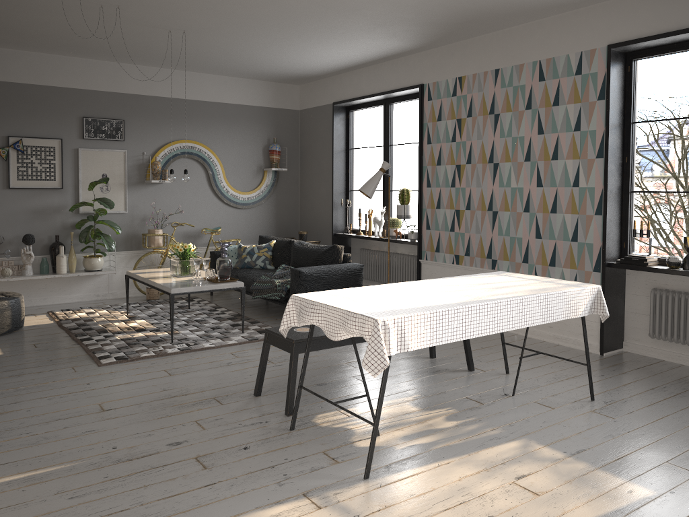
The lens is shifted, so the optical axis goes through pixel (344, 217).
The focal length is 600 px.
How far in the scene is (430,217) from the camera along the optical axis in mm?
6821

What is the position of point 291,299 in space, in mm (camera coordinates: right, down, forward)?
(-305, 474, 3440)

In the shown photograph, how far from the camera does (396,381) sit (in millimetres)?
4354

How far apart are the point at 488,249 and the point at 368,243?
2.41 m

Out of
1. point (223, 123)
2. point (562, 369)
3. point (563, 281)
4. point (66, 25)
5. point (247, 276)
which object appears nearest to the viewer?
point (563, 281)

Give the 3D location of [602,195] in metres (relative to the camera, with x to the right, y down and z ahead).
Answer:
(2.20, -0.19, 5.09)

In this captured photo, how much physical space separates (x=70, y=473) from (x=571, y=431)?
2.71 metres

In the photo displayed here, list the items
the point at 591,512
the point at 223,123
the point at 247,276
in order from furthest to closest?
the point at 223,123 > the point at 247,276 > the point at 591,512

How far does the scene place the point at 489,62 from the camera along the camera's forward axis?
606cm

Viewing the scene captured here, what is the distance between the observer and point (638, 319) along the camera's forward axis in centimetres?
514

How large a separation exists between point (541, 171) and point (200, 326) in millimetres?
3661

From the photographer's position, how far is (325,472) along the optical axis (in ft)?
9.64

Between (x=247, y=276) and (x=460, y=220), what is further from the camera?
(x=247, y=276)

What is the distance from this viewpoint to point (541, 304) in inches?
139

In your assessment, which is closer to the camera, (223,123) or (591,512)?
(591,512)

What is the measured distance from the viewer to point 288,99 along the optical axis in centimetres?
901

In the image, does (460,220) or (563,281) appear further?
(460,220)

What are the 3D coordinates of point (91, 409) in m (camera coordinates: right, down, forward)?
(-1.60, 1.21, 3.76)

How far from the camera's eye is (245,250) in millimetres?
7507

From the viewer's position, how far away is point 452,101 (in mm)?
6496

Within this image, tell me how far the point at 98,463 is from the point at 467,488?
184 cm

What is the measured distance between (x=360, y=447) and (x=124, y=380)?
2.02m

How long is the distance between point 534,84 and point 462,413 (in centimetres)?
330
